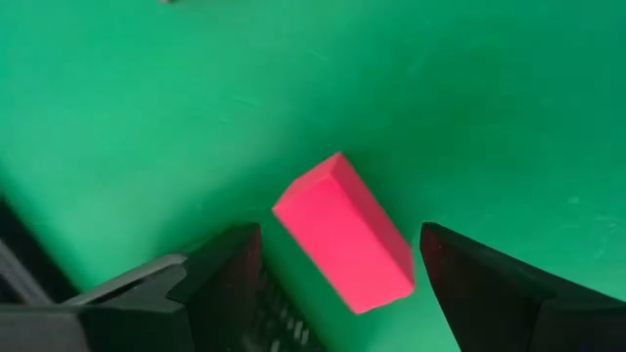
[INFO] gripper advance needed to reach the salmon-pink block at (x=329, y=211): 0.015 m
